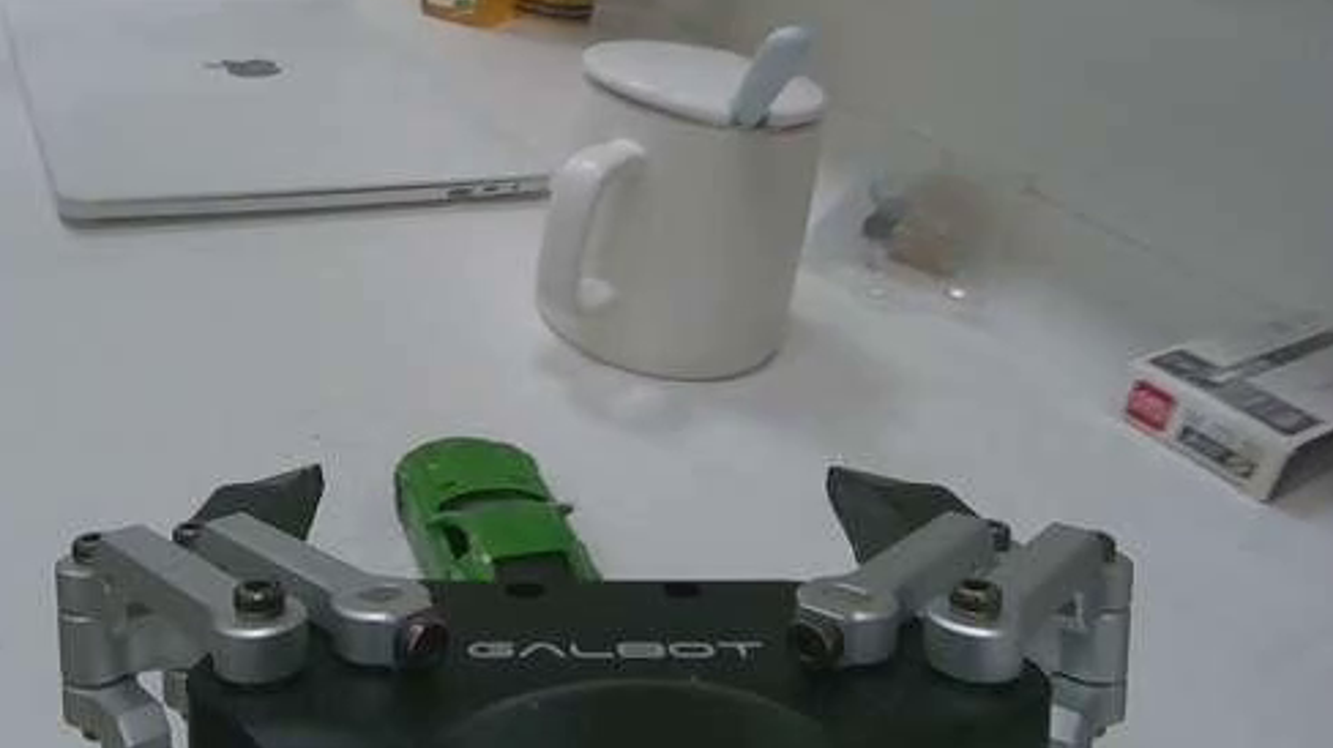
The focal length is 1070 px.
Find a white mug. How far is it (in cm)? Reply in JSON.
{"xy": [676, 227], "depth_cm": 33.3}
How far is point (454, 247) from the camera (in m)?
0.424
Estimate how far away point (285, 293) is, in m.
0.370
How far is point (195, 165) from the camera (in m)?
0.431
